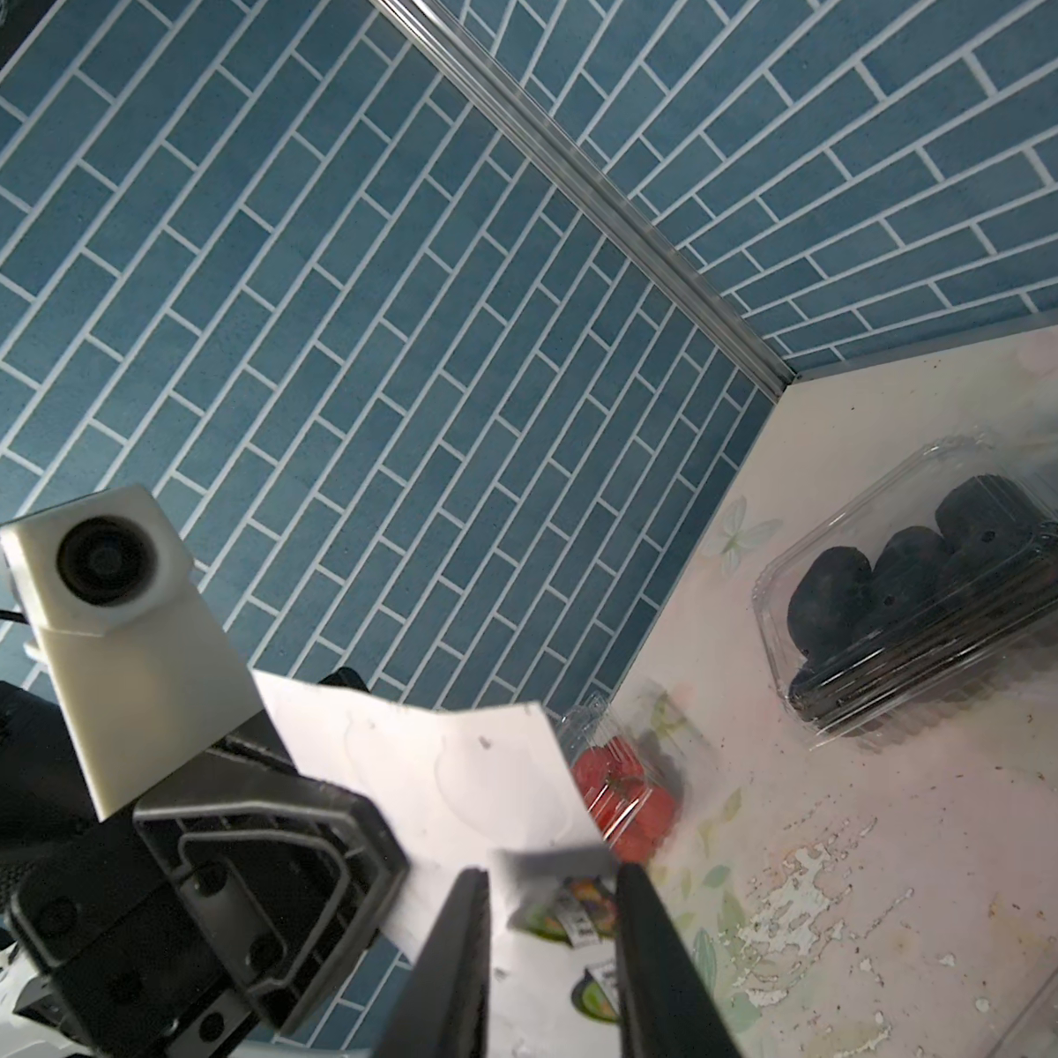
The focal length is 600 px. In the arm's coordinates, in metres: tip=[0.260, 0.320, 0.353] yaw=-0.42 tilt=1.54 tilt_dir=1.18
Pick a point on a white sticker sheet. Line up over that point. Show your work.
White sticker sheet: pixel (458, 770)
Spot straight below the gripper: (539, 888)
Error right in the picture ≈ 0.008 m (measured parallel to the ground, though from here the point appears left of the landing spot)
Error up in the picture ≈ 0.004 m
Picture right, in the arm's axes = (cos(yaw), sin(yaw)) = (cos(-0.42), sin(-0.42)) = (0.913, -0.408)
Picture up, in the arm's axes = (-sin(yaw), cos(yaw)) = (0.408, 0.913)
Move = error right × picture right + error up × picture up = 0.008 × (0.913, -0.408) + 0.004 × (0.408, 0.913) = (0.009, 0.000) m
New position = tip + move = (0.260, 0.320) + (0.009, 0.000) = (0.269, 0.320) m
Distance to move = √(0.009² + 0.000²) = 0.009 m
Lined up before the move (within 0.02 m)? 0.009 < 0.02, so yes
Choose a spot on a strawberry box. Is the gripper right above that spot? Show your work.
Strawberry box: pixel (623, 796)
Spot straight below the gripper: (539, 888)
Error right in the picture ≈ -0.211 m (measured parallel to the ground, though from here the point appears right of the landing spot)
Error up in the picture ≈ 0.293 m
Picture right, in the arm's axes = (cos(yaw), sin(yaw)) = (cos(-0.42), sin(-0.42)) = (0.913, -0.408)
Picture up, in the arm's axes = (-sin(yaw), cos(yaw)) = (0.408, 0.913)
Move = error right × picture right + error up × picture up = -0.211 × (0.913, -0.408) + 0.293 × (0.408, 0.913) = (-0.073, 0.354) m
New position = tip + move = (0.260, 0.320) + (-0.073, 0.354) = (0.187, 0.674) m
Distance to move = √((-0.073)² + 0.354²) = 0.361 m
Lined up (within 0.02 m)? 0.361 ≥ 0.02, so no
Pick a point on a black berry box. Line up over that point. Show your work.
Black berry box: pixel (935, 595)
Spot straight below the gripper: (539, 888)
Error right in the picture ≈ 0.068 m
Error up in the picture ≈ 0.253 m
Picture right, in the arm's axes = (cos(yaw), sin(yaw)) = (cos(-0.42), sin(-0.42)) = (0.913, -0.408)
Picture up, in the arm's axes = (-sin(yaw), cos(yaw)) = (0.408, 0.913)
Move = error right × picture right + error up × picture up = 0.068 × (0.913, -0.408) + 0.253 × (0.408, 0.913) = (0.165, 0.203) m
New position = tip + move = (0.260, 0.320) + (0.165, 0.203) = (0.425, 0.523) m
Distance to move = √(0.165² + 0.203²) = 0.262 m
Lined up before the move (within 0.02 m)? 0.262 ≥ 0.02, so no
